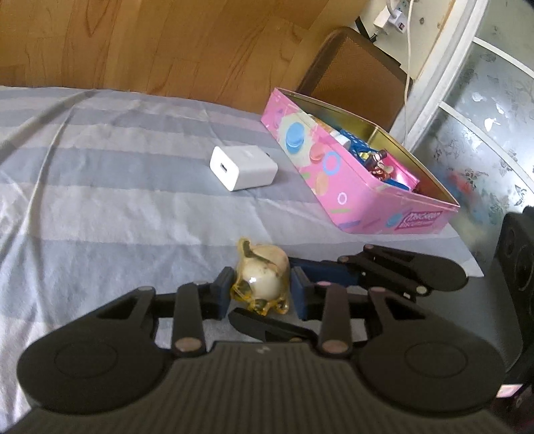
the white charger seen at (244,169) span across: 6.9 cm.
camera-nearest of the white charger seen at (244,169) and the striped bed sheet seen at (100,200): The striped bed sheet.
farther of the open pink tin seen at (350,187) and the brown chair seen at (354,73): The brown chair.
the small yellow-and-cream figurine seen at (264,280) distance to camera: 13.2 cm.
